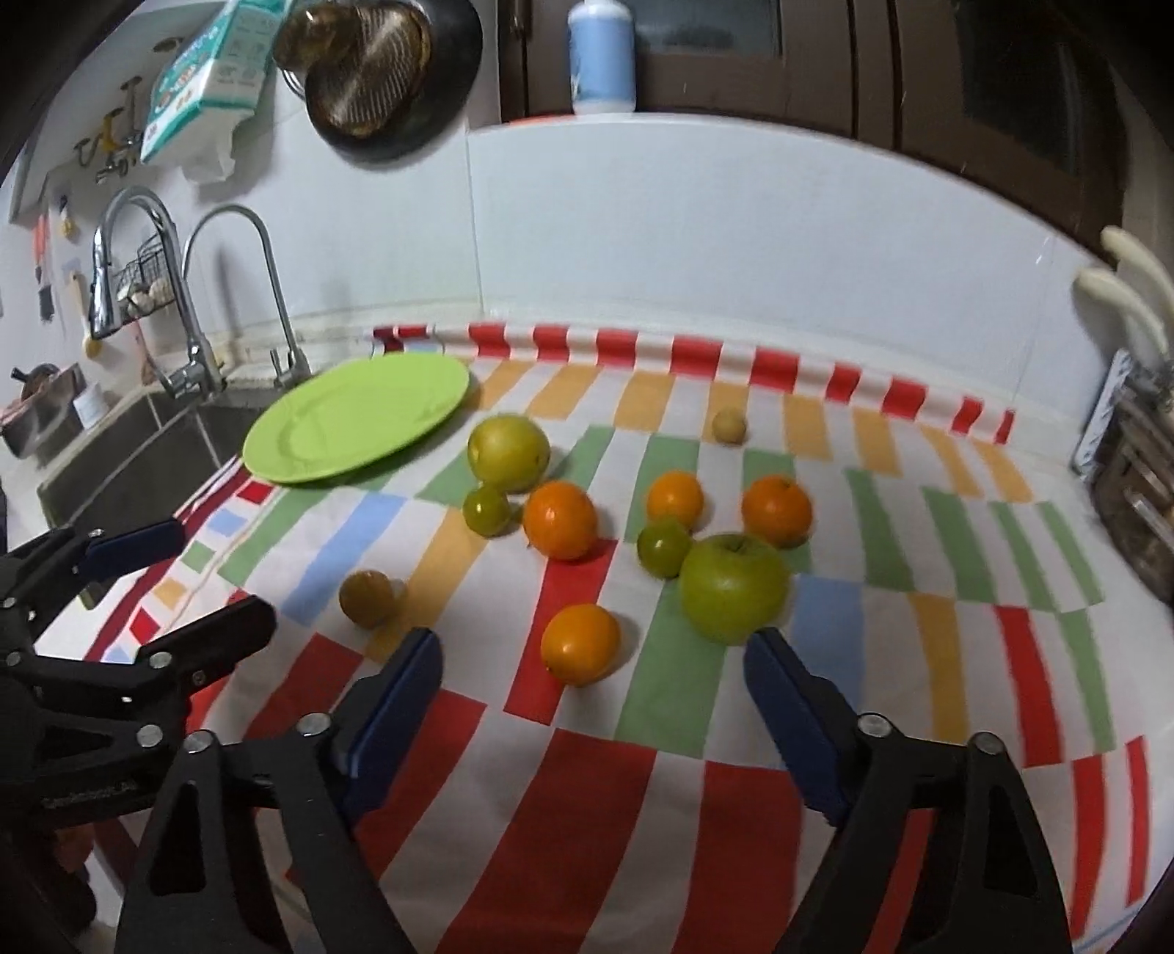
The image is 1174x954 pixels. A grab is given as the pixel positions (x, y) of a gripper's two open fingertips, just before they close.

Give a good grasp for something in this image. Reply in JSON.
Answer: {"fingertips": [[321, 611], [426, 604]]}

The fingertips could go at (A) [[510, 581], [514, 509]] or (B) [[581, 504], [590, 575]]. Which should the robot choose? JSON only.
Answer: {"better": "B", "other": "slips"}

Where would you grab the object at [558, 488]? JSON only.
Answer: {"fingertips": [[500, 536], [626, 544]]}

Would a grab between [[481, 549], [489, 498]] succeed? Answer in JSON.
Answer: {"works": true}

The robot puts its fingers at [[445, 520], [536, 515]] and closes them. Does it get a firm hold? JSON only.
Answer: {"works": false, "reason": "blocked"}

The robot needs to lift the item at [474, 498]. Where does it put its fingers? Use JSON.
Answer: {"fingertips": [[452, 552], [516, 492]]}

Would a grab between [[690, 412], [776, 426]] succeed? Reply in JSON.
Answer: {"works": false, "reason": "misses"}

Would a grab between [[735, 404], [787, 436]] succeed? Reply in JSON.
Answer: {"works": false, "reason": "misses"}

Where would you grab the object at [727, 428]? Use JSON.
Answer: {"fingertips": [[682, 425], [772, 444]]}

